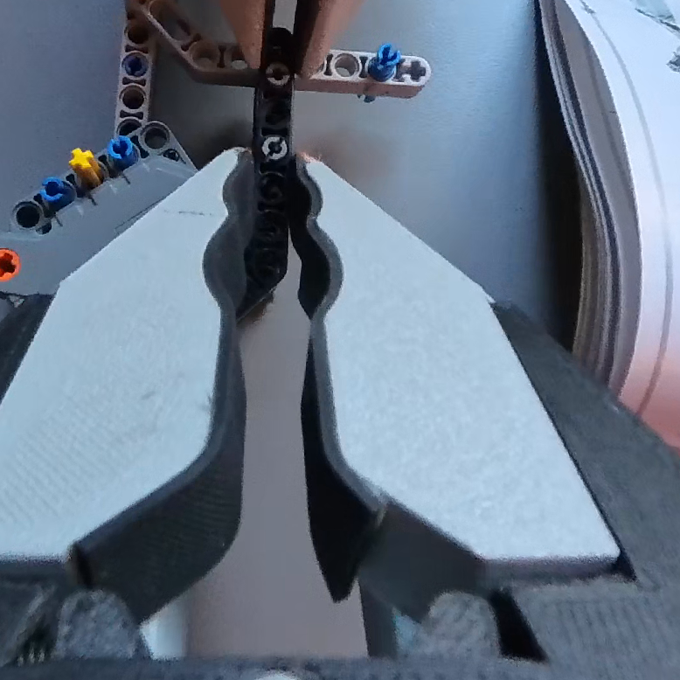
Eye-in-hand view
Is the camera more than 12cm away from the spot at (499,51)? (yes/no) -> yes
